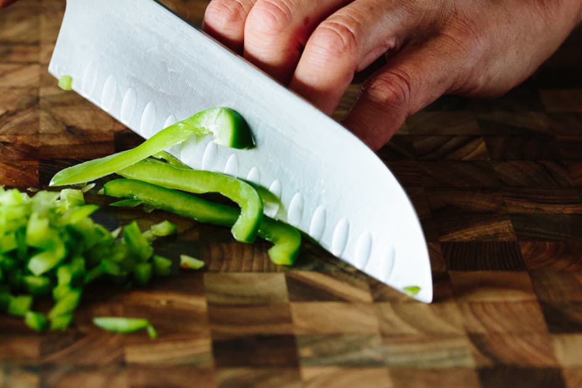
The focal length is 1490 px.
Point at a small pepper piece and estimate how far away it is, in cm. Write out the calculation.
Position in the image: (161, 142)
Opposite edges: (50, 182), (244, 120)
Span in the image = √((244 − 50)² + (182 − 120)²) = 204 px
Real span ≈ 7.4 cm
Distance from the camera = focal length × real span / span in the image = 1490 × 7.4 / 204 = 54.0 cm
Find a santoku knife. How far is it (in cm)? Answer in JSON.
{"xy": [211, 74], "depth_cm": 53.2}
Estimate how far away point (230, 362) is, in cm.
49.1
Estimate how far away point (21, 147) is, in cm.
58.1
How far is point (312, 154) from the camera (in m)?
0.518
